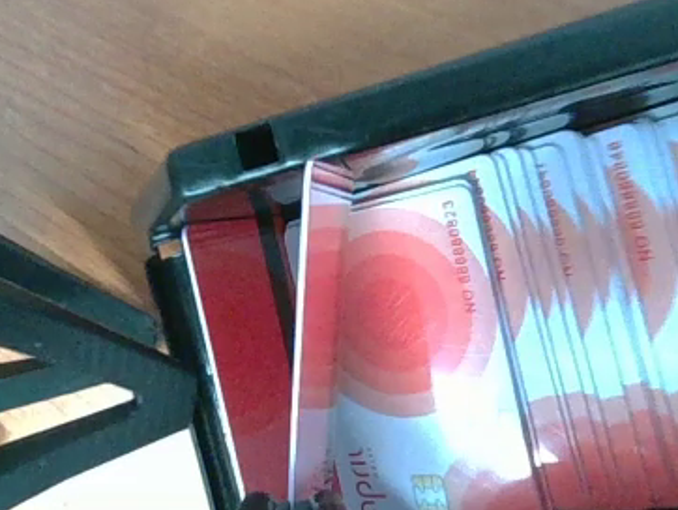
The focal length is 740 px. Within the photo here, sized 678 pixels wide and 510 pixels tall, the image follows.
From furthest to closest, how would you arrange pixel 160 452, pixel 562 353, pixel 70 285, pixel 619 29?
1. pixel 160 452
2. pixel 70 285
3. pixel 562 353
4. pixel 619 29

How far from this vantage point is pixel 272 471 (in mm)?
170

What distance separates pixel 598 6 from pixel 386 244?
75 mm

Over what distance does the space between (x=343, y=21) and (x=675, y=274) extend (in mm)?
102

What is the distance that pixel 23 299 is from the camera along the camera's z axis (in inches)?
5.79

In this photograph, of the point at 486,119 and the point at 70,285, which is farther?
the point at 70,285

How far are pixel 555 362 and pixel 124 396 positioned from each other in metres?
0.129

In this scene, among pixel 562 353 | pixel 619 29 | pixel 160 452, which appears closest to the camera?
pixel 619 29

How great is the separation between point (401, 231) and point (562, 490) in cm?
7.2

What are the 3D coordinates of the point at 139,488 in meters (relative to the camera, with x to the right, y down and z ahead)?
(-0.063, 0.073, 0.225)

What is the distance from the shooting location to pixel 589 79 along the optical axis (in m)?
0.108

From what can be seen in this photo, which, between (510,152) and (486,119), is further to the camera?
(510,152)

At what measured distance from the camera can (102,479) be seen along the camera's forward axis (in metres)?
0.228

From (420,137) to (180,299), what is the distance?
0.080 metres

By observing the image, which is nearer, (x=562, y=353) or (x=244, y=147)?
(x=244, y=147)

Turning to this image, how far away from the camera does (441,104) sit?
0.114 metres

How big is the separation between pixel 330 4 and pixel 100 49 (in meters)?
0.072

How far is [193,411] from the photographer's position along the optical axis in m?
0.180

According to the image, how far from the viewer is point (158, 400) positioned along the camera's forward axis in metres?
0.171

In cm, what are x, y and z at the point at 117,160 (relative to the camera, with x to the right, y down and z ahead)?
(-6.7, -2.8, 21.7)

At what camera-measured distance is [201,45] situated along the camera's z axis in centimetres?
20.7

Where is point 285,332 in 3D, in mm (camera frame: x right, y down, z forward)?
(-14, 20, 185)

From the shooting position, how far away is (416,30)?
19.0 centimetres
